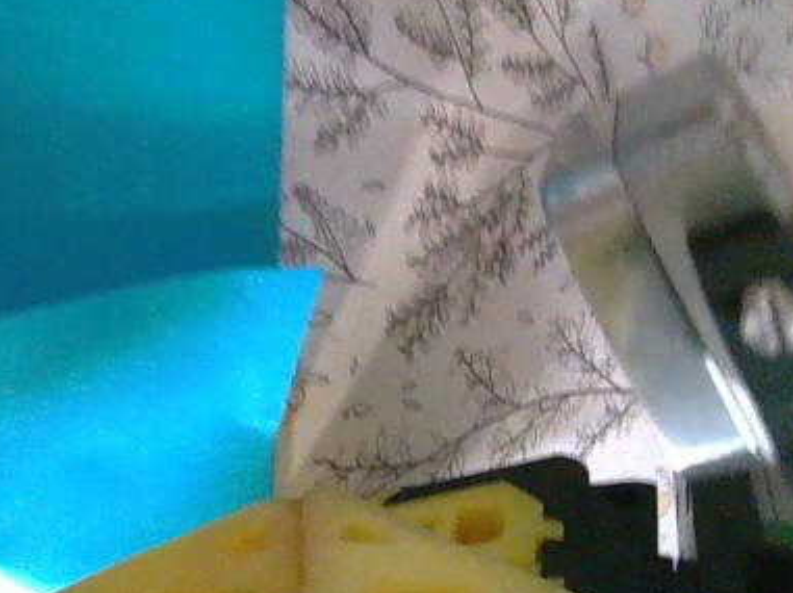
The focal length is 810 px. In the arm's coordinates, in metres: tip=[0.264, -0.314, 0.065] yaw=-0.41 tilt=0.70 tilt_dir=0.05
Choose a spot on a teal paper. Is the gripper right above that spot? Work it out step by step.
Teal paper: at (53, 440)
Going straight down, the gripper lands at: (138, 423)
Gap right in the image ≈ -0.013 m
Gap up in the image ≈ 0.001 m
Image right, in the arm's axes = (cos(yaw), sin(yaw)) = (cos(-0.41), sin(-0.41)) = (0.917, -0.399)
Image up, in the arm's axes = (-sin(yaw), cos(yaw)) = (0.399, 0.917)
Move = gap right × image right + gap up × image up = -0.013 × (0.917, -0.399) + 0.001 × (0.399, 0.917) = (-0.012, 0.006) m
Goal = tip + move = (0.264, -0.314) + (-0.012, 0.006) = (0.252, -0.308) m
Length of the move = √((-0.012)² + 0.006²) = 0.013 m
Lined up (within 0.02 m)? 0.013 < 0.02, so yes
